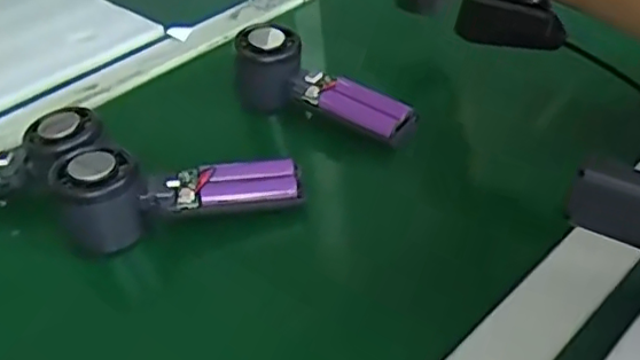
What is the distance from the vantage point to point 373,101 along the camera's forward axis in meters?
0.524

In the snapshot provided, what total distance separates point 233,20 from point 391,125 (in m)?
0.272

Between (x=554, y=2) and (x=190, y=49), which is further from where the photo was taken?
(x=190, y=49)

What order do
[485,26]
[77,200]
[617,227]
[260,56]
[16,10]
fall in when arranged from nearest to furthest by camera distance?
[617,227] < [77,200] < [485,26] < [260,56] < [16,10]

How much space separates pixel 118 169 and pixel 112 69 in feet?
0.712

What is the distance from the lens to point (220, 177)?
1.533 ft

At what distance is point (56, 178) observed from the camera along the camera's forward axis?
43.5cm

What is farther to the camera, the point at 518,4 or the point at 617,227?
the point at 518,4

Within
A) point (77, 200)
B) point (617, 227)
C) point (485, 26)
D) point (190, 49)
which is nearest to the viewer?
point (617, 227)

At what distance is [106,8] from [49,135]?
316 millimetres

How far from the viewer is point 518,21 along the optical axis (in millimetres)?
452

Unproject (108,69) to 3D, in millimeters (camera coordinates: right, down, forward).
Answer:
(-196, -103, 630)

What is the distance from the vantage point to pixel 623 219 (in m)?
0.374

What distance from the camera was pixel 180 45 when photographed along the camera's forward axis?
673 millimetres

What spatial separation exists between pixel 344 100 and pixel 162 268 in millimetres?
188

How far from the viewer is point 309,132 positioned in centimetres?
56.2

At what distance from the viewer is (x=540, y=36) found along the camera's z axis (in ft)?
1.473

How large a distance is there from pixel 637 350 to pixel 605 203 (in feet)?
0.271

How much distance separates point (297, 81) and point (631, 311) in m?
0.300

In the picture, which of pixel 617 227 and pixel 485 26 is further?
pixel 485 26

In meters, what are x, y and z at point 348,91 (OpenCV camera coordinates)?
(0.022, -0.070, 0.535)

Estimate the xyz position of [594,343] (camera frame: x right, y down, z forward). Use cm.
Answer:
(14.2, 8.5, 35.2)

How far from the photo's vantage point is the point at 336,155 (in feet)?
1.856
